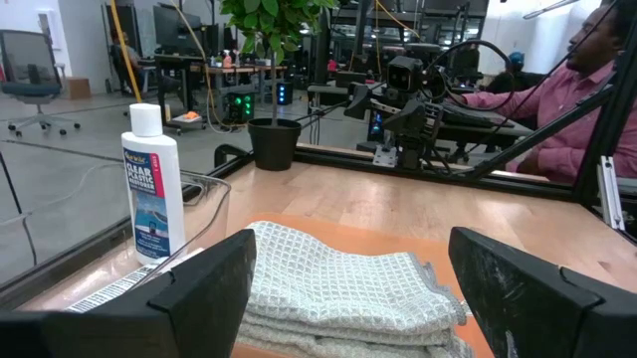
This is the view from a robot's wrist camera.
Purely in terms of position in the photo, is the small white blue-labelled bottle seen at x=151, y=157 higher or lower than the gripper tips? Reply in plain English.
The small white blue-labelled bottle seen at x=151, y=157 is higher in the photo.
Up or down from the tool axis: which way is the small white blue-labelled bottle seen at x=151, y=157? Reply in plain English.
In the gripper's own frame, pointing straight at the small white blue-labelled bottle seen at x=151, y=157 requires the gripper to move down.
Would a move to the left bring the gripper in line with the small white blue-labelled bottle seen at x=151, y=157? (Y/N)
Y
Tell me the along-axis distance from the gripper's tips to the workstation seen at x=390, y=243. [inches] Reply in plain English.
In the pointing direction, the distance still to close between the jaws and the workstation seen at x=390, y=243 is 11.4 inches.
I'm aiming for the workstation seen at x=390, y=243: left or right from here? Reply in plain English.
To grasp the workstation seen at x=390, y=243, the jaws have to slide right.
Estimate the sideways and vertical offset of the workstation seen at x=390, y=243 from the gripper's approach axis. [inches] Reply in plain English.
To line the gripper up with the workstation seen at x=390, y=243 in its own frame, it should move 3.3 inches to the right and 6.8 inches down.
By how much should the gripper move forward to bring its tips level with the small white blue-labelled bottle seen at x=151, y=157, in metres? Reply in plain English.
The axial distance from the jaws to the small white blue-labelled bottle seen at x=151, y=157 is 0.200 metres.
